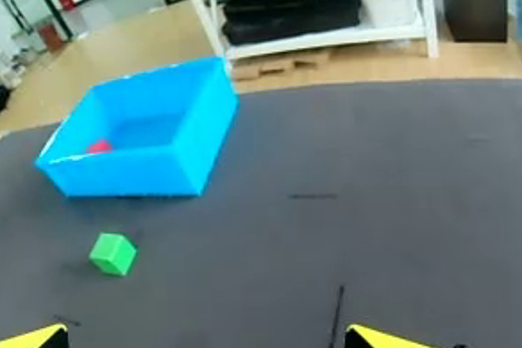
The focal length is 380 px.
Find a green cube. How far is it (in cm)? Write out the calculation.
Pixel: (113, 254)
Endpoints: (93, 244), (133, 264)
Size in the image = sqrt((133 - 93)^2 + (264 - 244)^2) = 45 px
Actual size: about 4.6 cm
Distance from the camera = focal length * actual size / size in the image = 380 * 4.6 / 45 = 38.8 cm
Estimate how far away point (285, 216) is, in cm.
34.5
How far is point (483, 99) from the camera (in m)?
0.337
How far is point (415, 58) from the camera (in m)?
1.540
